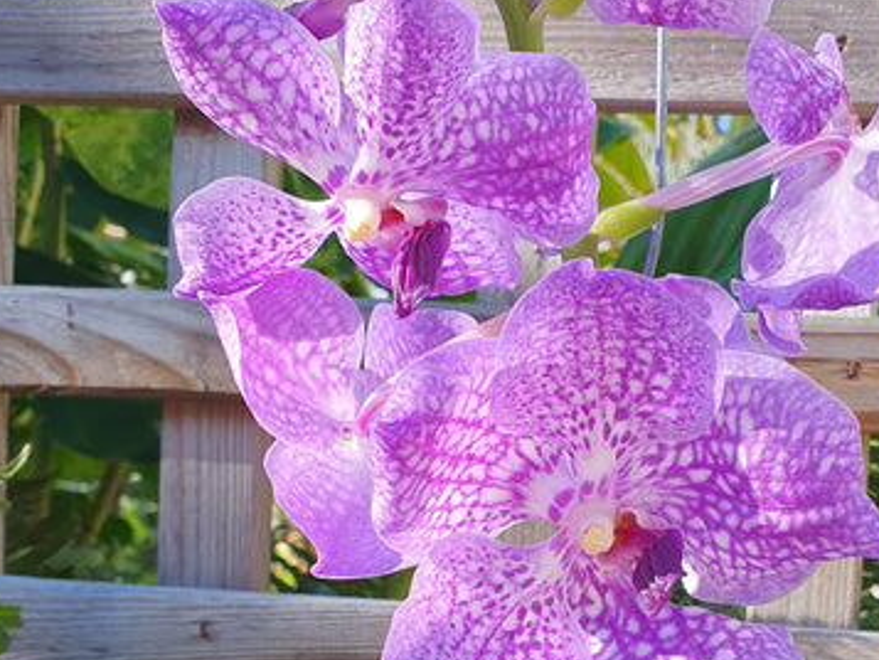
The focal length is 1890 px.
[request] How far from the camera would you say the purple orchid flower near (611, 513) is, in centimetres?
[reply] 36.2cm
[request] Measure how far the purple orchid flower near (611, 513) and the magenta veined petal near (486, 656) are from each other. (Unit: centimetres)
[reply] 3.7cm
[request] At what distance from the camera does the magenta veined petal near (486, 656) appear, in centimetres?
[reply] 35.4cm
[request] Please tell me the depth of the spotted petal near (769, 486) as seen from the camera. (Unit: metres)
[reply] 0.353m
